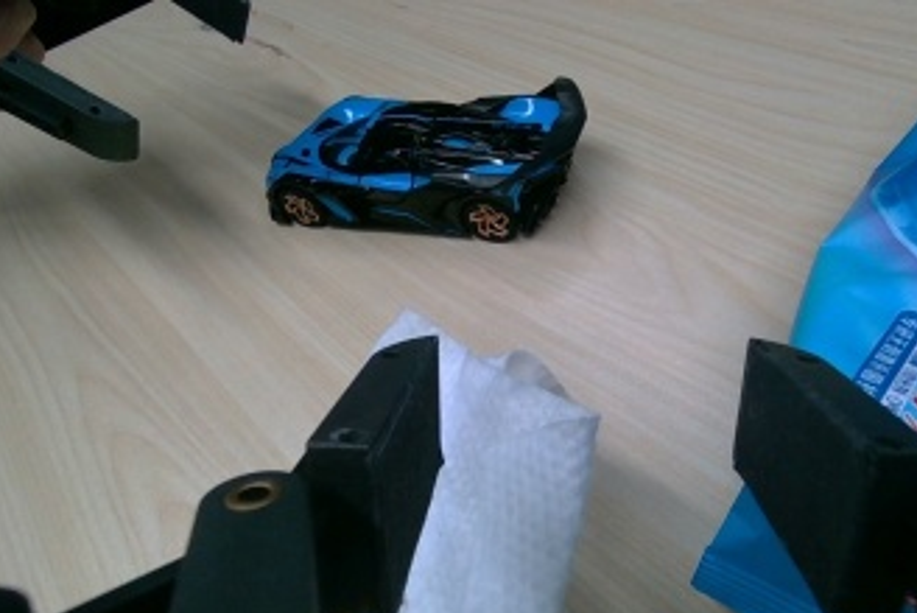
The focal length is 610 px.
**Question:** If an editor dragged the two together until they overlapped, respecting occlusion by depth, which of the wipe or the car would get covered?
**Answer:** The car

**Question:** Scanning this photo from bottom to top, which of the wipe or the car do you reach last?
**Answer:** The car

